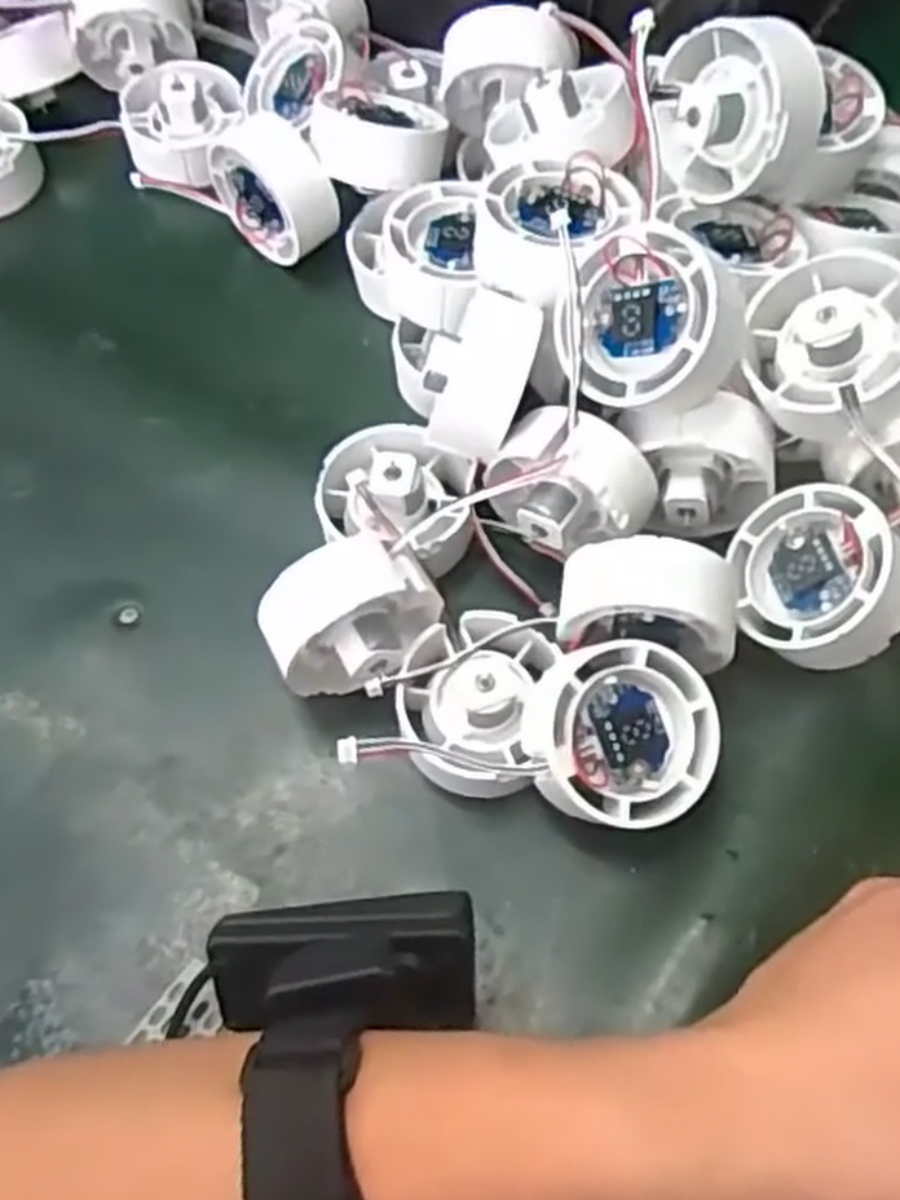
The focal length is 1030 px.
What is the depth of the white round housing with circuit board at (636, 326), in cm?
32.2
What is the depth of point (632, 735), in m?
0.30
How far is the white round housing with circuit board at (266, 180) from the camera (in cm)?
42.5
